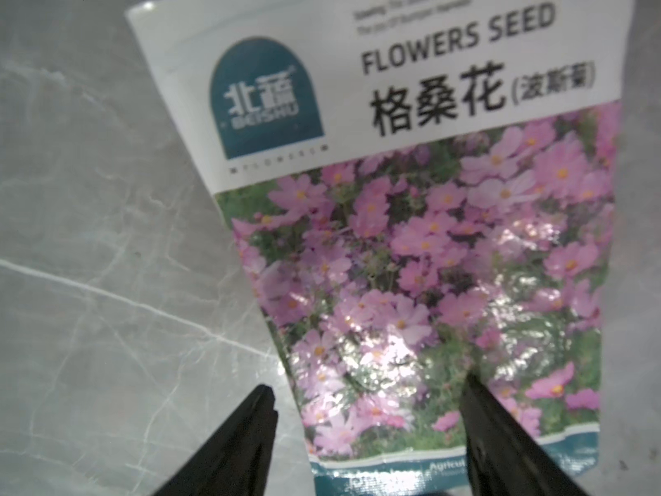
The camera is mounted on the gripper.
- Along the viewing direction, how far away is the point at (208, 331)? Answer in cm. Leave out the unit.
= 11.4
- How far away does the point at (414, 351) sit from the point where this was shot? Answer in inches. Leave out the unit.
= 3.6
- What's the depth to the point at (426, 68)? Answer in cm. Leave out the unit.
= 6.8
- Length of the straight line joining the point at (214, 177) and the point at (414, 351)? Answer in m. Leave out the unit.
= 0.083
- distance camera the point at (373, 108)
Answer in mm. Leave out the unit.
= 74
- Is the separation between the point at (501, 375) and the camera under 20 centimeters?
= Yes
